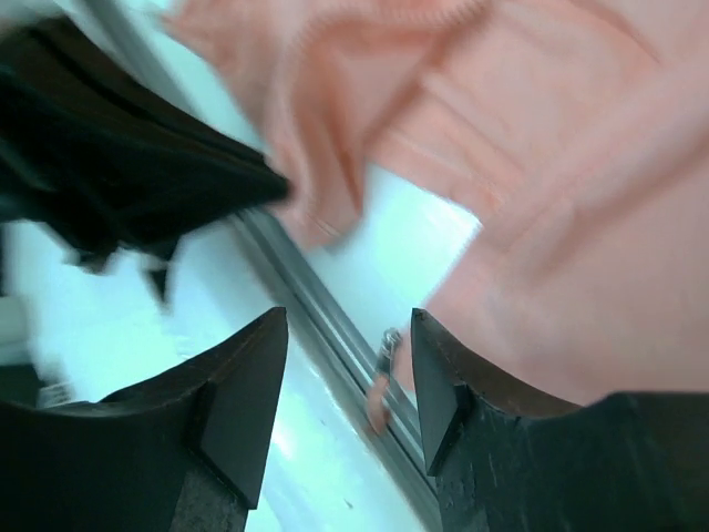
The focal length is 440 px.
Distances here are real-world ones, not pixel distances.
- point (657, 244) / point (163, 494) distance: 0.160 meters
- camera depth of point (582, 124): 0.156 meters
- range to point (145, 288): 0.441 meters
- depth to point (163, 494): 0.064 meters
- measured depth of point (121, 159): 0.196 meters
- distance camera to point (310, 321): 0.293 meters
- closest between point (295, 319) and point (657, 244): Point (657, 244)
